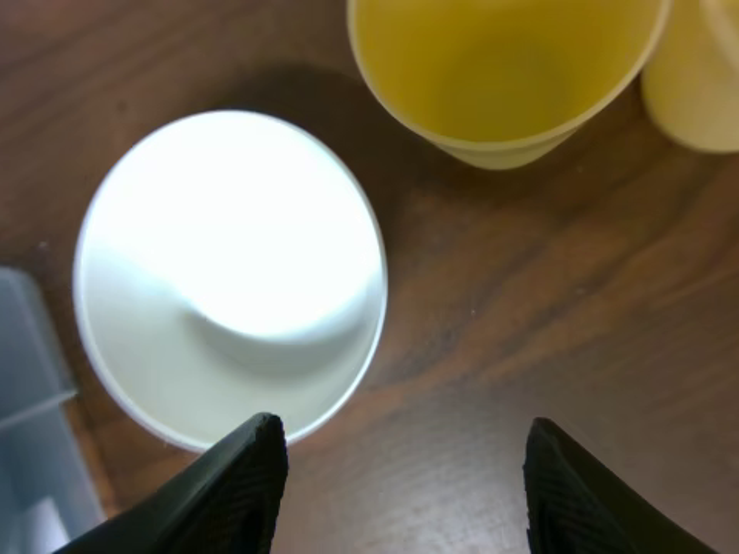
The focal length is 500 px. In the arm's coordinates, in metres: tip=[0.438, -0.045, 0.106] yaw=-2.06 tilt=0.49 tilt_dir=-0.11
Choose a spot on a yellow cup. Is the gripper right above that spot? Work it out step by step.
Yellow cup: pixel (493, 71)
Going straight down, the gripper lands at: (453, 365)
Gap right in the image ≈ 0.016 m
Gap up in the image ≈ 0.119 m
Image right, in the arm's axes = (cos(yaw), sin(yaw)) = (cos(-2.06), sin(-2.06)) = (-0.470, -0.883)
Image up, in the arm's axes = (-sin(yaw), cos(yaw)) = (0.883, -0.470)
Move = gap right × image right + gap up × image up = 0.016 × (-0.470, -0.883) + 0.119 × (0.883, -0.470) = (0.098, -0.070) m
Target = tip + move = (0.438, -0.045) + (0.098, -0.070) = (0.536, -0.115) m
Length of the move = √(0.098² + (-0.070)²) = 0.120 m
Lined up (within 0.02 m)? 0.120 ≥ 0.02, so no
